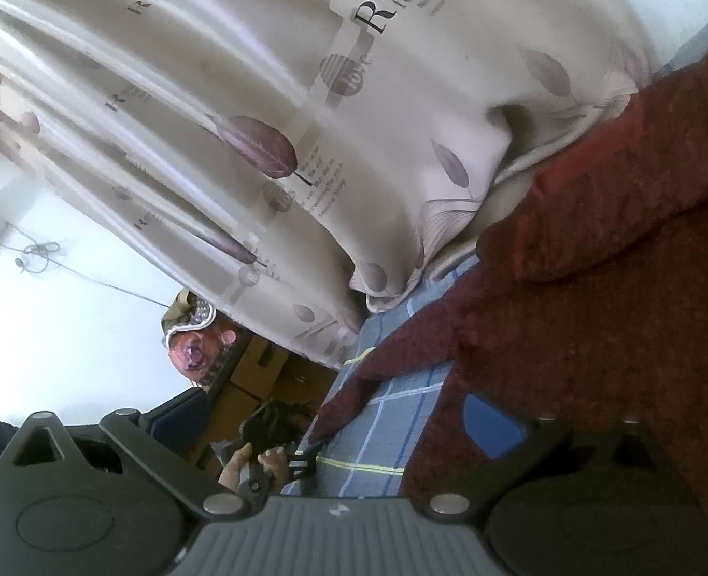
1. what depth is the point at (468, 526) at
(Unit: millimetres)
51 mm
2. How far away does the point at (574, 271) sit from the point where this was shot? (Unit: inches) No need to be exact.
11 in
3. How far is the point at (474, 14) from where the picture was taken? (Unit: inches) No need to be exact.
15 in
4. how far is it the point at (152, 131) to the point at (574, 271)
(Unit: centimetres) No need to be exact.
83 cm
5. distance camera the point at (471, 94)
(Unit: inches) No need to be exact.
17 in
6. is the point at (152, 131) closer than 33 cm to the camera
No
